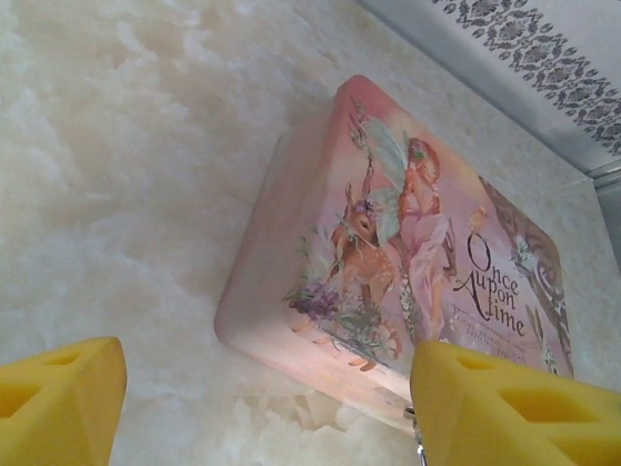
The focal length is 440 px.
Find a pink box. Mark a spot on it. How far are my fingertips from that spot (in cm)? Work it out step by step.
Where the fingertips would meet: at (268, 362), depth ≈ 9.4 cm
Pink box: at (394, 244), depth ≈ 24.7 cm
Forward = object depth - fingertip depth = 24.7 - 9.4 = 15.3 cm
Right of the fingertips ≈ 7.3 cm
Down from the fingertips ≈ -1.1 cm
Straight-line distance = sqrt(forward^2 + right^2 + down^2) = sqrt(15.3^2 + 7.3^2 + (-1.1)^2) = 17.0 cm
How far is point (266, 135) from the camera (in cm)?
34.0
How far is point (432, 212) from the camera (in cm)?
28.0
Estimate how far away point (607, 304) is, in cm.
59.7
